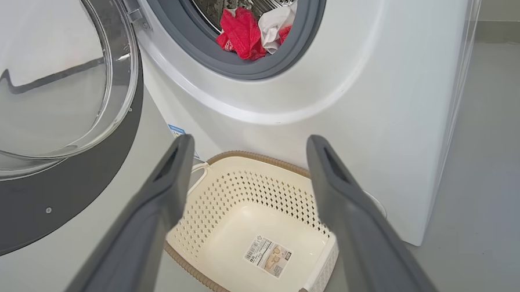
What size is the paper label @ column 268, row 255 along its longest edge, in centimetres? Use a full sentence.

The overall length of the paper label @ column 268, row 255 works out to 7.9 centimetres.

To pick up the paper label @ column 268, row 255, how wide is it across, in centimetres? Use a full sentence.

Edge to edge, the paper label @ column 268, row 255 spans 5.2 centimetres.

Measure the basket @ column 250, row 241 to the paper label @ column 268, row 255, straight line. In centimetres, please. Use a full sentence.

The distance from the basket @ column 250, row 241 to the paper label @ column 268, row 255 is 5.0 centimetres.

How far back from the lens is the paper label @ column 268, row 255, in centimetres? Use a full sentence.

The paper label @ column 268, row 255 sits 54.5 centimetres from the camera.

